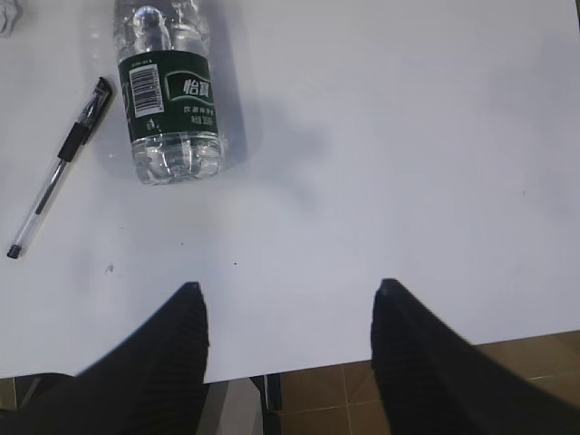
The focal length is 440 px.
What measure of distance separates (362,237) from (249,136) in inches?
4.69

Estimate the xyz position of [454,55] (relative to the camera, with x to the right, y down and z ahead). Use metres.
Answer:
(0.128, -0.113, 0.351)

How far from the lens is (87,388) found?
0.071 meters

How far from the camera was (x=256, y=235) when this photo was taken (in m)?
0.349

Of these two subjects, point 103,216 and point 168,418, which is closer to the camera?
point 168,418

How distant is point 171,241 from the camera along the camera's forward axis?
0.347m

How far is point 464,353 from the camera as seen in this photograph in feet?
0.267

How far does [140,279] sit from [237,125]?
0.466 ft

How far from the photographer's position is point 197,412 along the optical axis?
10.8 cm

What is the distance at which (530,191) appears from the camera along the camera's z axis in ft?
1.159

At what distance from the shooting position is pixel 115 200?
34.7 cm

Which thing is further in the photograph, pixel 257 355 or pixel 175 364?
pixel 257 355

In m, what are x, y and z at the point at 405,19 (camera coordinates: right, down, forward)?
(0.089, -0.142, 0.350)

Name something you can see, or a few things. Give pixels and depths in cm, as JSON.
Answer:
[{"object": "bottle", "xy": [169, 91], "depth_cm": 28.9}]

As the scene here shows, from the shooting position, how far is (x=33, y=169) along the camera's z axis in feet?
1.132

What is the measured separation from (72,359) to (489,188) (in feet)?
1.150

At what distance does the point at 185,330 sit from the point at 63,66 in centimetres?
32.2

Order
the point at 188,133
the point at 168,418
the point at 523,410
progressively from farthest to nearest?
the point at 188,133
the point at 168,418
the point at 523,410
